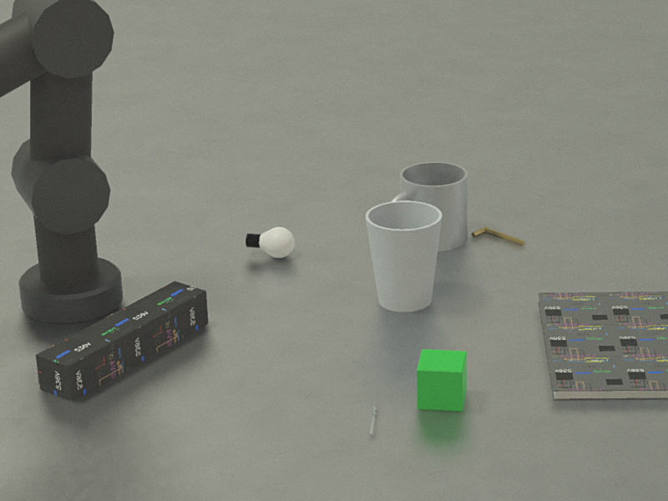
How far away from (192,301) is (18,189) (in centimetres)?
22.6

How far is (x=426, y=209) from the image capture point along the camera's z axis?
1.87m

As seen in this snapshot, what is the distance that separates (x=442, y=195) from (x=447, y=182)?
0.234 ft

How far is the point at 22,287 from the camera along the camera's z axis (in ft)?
6.12

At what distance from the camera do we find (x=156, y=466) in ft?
5.19

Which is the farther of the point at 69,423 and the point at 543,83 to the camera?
the point at 543,83

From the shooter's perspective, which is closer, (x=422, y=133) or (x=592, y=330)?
(x=592, y=330)

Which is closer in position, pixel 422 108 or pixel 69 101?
pixel 69 101

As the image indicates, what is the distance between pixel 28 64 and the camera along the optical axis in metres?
1.74

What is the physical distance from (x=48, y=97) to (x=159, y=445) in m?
0.40

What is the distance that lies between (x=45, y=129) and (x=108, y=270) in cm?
18.8

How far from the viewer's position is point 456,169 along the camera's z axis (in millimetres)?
2027

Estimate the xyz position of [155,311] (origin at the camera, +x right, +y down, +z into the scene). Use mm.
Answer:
(-184, 62, 1788)

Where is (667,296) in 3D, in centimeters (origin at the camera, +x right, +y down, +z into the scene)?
(35.5, 4.9, 184.7)

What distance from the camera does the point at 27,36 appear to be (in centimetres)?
173.7

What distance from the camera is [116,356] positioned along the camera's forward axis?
5.697 ft

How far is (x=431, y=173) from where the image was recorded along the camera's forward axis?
2.04m
